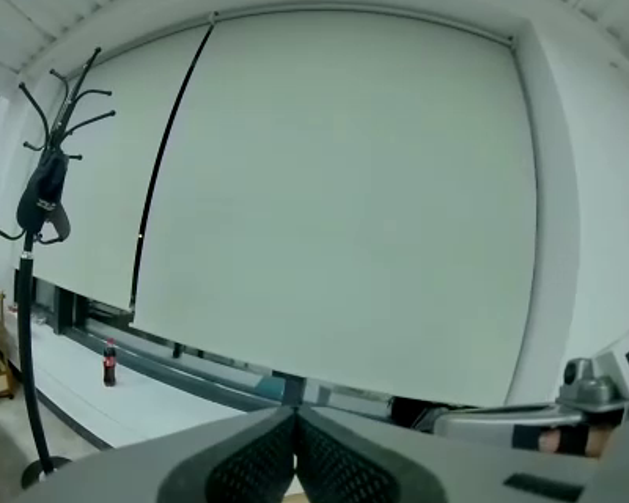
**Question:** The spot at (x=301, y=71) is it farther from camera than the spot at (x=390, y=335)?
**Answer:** yep

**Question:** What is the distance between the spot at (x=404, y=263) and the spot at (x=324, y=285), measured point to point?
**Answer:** 12.1 inches

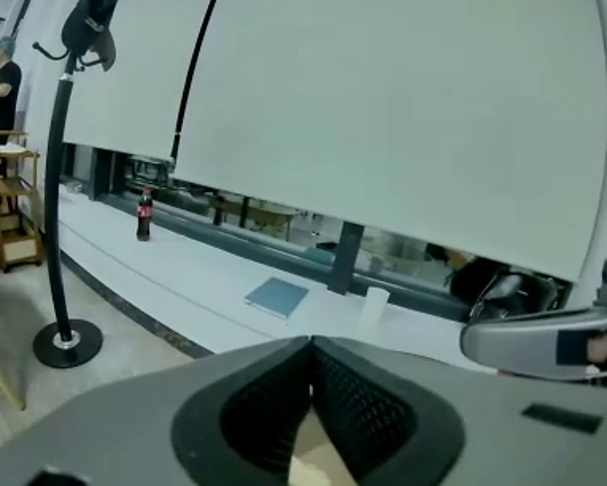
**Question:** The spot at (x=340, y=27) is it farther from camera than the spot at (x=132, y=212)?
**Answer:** nope

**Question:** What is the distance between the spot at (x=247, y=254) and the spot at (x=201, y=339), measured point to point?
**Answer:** 16.0 inches

